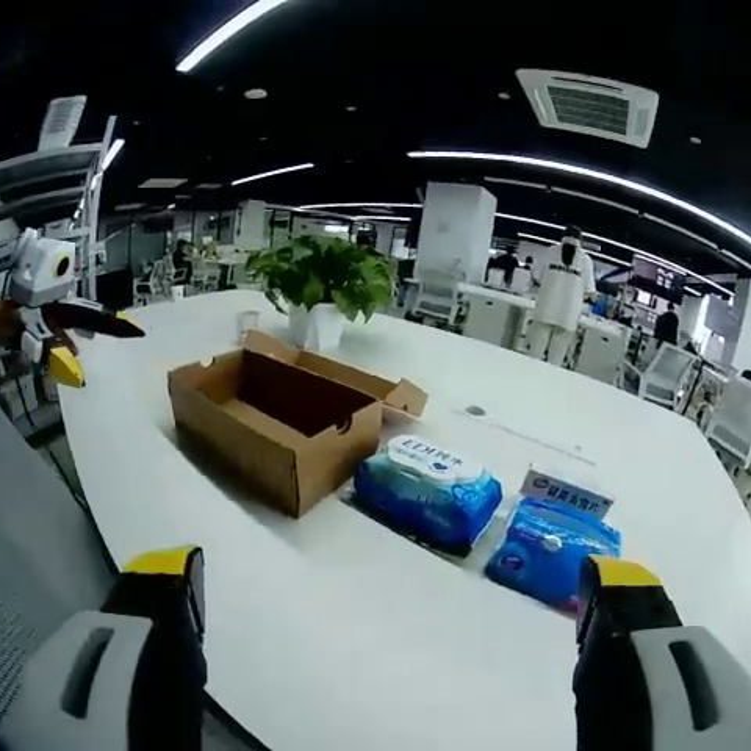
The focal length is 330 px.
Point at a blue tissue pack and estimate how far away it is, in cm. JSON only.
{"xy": [435, 496], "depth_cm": 31.4}
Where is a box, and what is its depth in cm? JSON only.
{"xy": [290, 426], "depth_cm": 48.7}
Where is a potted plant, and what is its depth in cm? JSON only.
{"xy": [332, 280], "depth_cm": 73.6}
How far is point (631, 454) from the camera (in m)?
0.54
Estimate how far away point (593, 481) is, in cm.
45.0
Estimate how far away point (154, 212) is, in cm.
427.9
